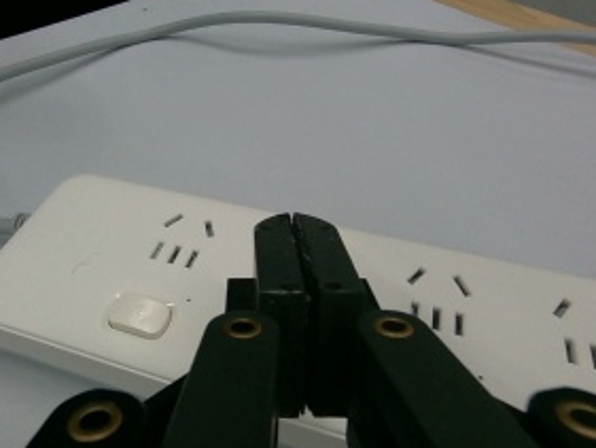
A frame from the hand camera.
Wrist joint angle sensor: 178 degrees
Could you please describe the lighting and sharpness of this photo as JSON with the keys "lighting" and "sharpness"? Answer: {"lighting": "rather dim", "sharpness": "slightly soft"}
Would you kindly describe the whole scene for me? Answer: A white power strip with several sockets and a rocker switch lies on a pale surface, with a grey cable running across the background. A black two-fingered gripper with brass-coloured pivots reaches in from the bottom, its fingertips closed together in front of the strip.
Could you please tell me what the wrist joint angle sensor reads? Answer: 178 degrees
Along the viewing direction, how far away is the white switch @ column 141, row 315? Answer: about 5.2 inches
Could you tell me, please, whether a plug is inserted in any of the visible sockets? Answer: No, none of the visible sockets has a plug in it.
